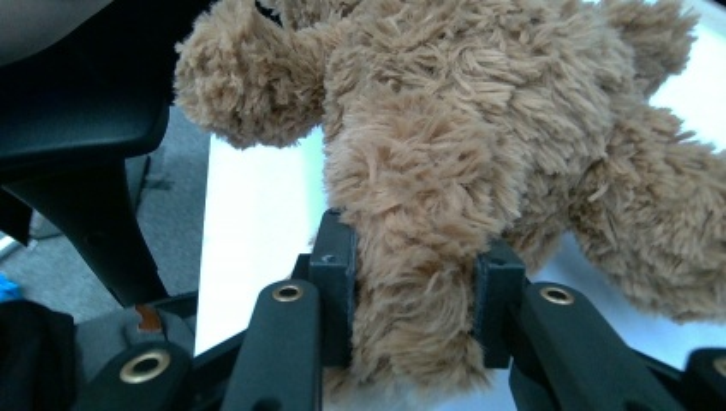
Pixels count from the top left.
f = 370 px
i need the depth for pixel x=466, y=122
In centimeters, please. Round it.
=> It's 9 cm away.
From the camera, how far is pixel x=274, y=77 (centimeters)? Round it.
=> Approximately 13 cm.
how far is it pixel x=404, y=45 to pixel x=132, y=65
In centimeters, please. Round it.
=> Just about 35 cm.
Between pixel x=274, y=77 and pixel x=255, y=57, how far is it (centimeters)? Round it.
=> approx 1 cm
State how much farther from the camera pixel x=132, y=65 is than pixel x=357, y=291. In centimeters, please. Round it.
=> The gap is 26 cm.
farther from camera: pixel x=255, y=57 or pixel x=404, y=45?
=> Pixel x=255, y=57 is deeper.
